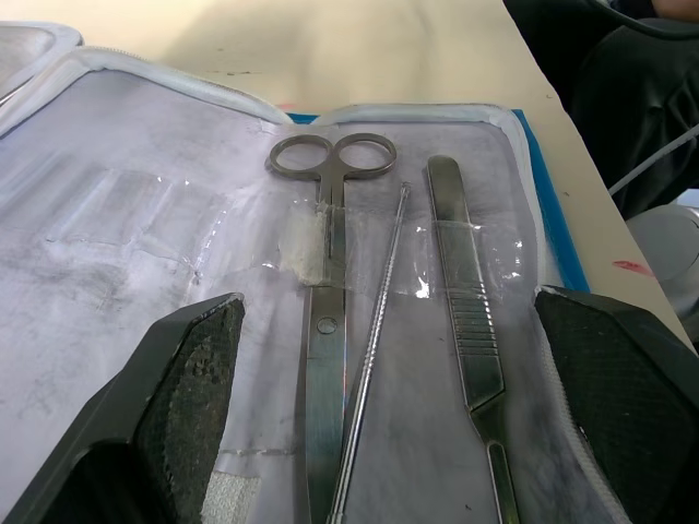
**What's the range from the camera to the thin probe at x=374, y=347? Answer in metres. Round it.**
~0.10 metres

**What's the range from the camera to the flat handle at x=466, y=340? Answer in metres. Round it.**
~0.10 metres

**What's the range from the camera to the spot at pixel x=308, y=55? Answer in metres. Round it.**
~0.24 metres

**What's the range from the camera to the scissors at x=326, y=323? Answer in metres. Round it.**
~0.10 metres

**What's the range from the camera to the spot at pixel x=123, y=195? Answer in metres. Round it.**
~0.13 metres

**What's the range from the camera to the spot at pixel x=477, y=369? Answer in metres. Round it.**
~0.10 metres

